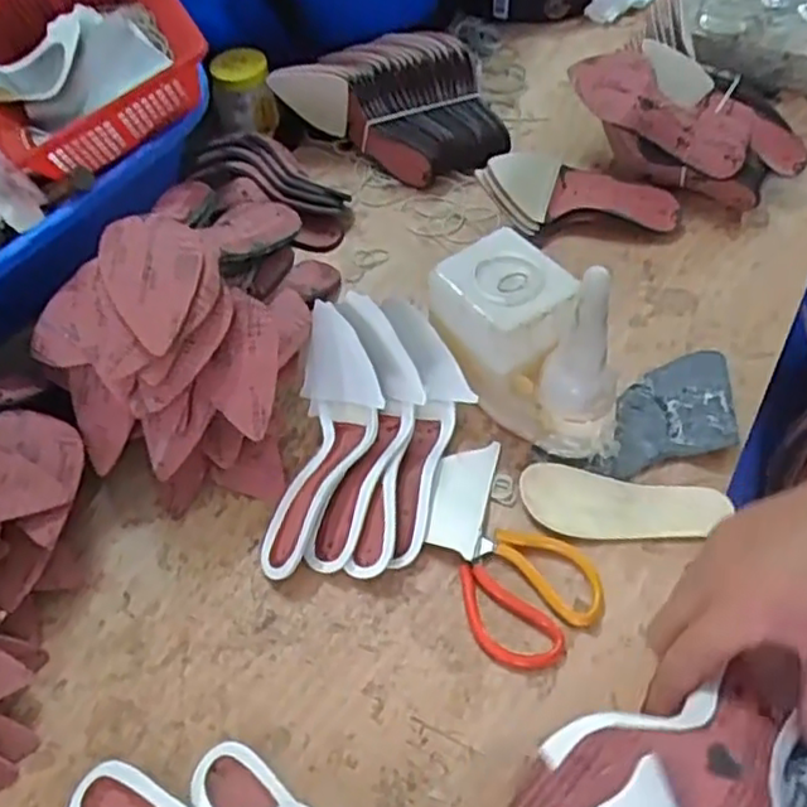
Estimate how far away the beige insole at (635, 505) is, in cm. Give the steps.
Edge pixels: (518, 480), (729, 514)
Actual size ≈ 19.0 cm
Apparent size = √((729 - 518)² + (514 - 480)²) = 214 px
Focal length ≈ 790 px
Distance from the camera = focal length × actual size / apparent size = 790 × 19.0 / 214 = 70.1 cm
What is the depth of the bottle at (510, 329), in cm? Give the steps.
Edge pixels: (521, 235), (521, 438)
Actual size ≈ 18.8 cm
Apparent size = 438 - 235 = 203 px
Distance from the camera = focal length × actual size / apparent size = 790 × 18.8 / 203 = 73.2 cm
